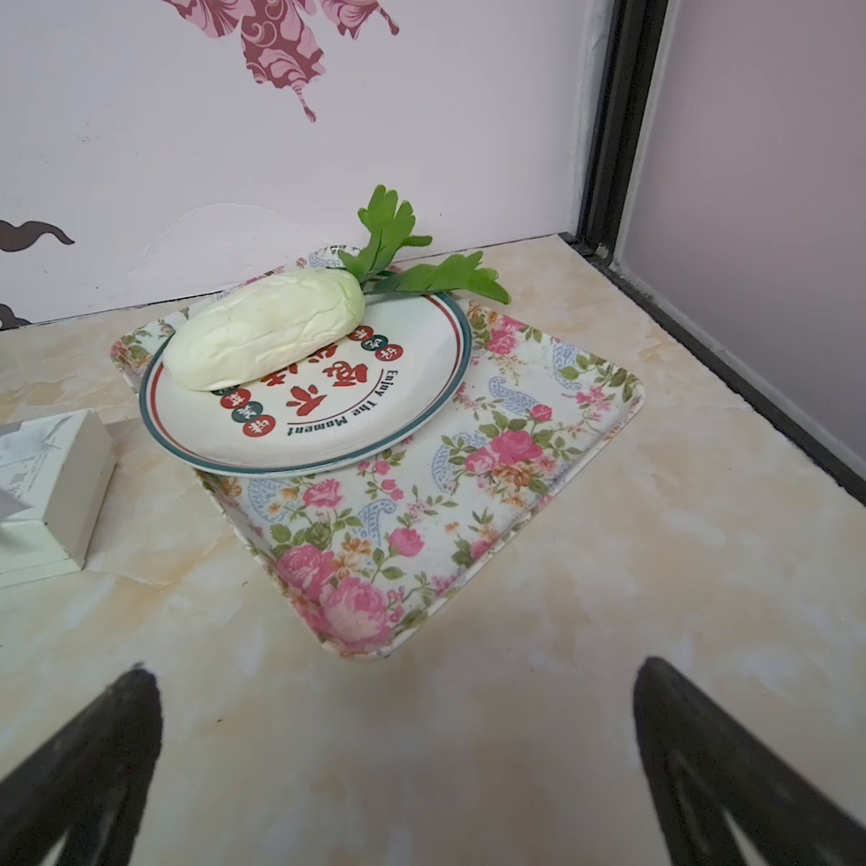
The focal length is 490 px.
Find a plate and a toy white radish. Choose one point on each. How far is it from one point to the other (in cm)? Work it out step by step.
Plate: pixel (330, 410), depth ≈ 28.9 cm
Toy white radish: pixel (263, 329), depth ≈ 29.4 cm
Offset in the image plane ≈ 6.1 cm
Depth offset = 29.4 − 28.9 = 0.5 cm
Straight-line distance = √(offset in the image plane² + depth offset²) = √(6.1² + 0.5²) = 6.1 cm
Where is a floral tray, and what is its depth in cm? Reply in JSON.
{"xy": [373, 536], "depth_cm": 23.2}
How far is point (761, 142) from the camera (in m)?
0.32
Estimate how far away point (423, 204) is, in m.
0.45
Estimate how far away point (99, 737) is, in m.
0.07
